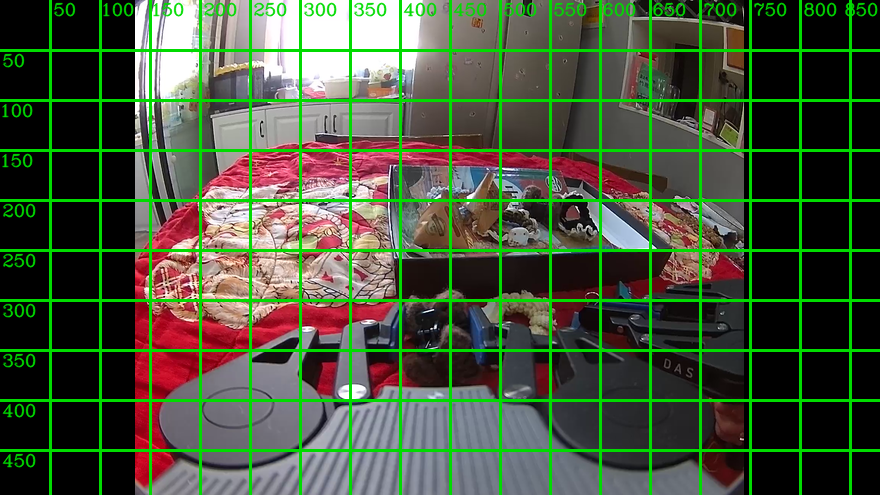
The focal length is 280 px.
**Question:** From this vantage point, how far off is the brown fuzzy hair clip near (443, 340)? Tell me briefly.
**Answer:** Approximately 13.1 cm.

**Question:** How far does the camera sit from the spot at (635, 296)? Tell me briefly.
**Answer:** 23.7 cm, roughly.

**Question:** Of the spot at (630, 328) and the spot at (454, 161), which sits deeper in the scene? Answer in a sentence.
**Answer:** The spot at (454, 161) is the farther one.

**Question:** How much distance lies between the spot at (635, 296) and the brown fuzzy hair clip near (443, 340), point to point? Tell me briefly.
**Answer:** Best guess: 23.0 cm.

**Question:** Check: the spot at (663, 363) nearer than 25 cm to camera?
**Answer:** yes

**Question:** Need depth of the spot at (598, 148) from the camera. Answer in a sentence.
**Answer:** The camera is 128.4 cm from the spot at (598, 148).

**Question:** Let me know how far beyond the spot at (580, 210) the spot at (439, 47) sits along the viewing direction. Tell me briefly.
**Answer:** Approximately 79.5 cm.

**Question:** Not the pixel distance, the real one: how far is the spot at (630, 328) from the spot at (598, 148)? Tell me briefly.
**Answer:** About 147.0 cm, straight-line.

